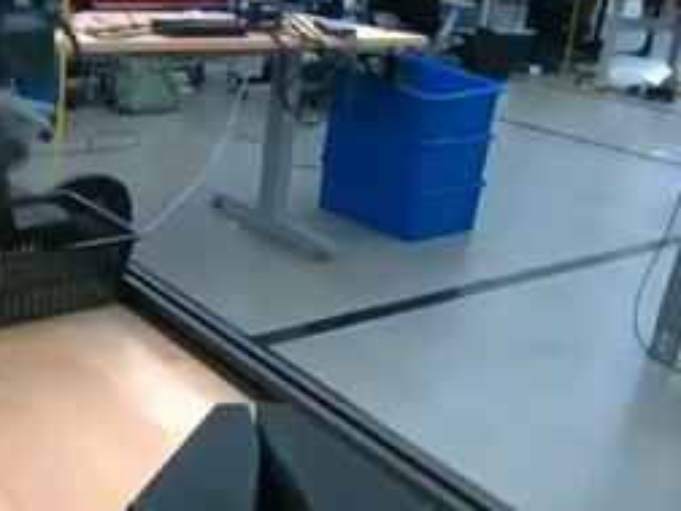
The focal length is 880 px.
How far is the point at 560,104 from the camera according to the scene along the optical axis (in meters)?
5.908

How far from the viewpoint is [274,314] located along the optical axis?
2653 mm

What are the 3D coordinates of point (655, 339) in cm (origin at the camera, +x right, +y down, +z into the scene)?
(89.9, 25.0, 278.7)

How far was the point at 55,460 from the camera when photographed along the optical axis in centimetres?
41.7

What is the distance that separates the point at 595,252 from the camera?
140.99 inches

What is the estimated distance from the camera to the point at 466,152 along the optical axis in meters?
3.442

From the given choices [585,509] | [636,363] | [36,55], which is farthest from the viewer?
[636,363]

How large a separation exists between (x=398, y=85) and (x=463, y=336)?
1.017 meters

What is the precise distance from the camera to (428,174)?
3341mm

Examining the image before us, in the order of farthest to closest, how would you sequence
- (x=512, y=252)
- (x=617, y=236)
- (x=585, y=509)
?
(x=617, y=236), (x=512, y=252), (x=585, y=509)

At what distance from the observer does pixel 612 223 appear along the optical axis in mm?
3970

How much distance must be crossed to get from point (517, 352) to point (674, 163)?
2.759m

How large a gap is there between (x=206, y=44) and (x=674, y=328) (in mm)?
1579

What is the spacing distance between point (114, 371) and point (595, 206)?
385.8 centimetres

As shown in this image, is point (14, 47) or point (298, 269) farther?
point (298, 269)

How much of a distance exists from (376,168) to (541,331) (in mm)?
927

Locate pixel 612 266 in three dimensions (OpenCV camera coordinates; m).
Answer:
(0.968, 0.044, 3.473)

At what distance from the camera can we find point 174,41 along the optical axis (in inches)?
97.09

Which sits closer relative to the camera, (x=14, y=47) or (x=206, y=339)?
(x=14, y=47)

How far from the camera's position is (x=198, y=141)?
4122mm

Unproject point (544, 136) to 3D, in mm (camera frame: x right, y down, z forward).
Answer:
(1108, -663, 5279)

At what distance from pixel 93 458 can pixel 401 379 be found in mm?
2003
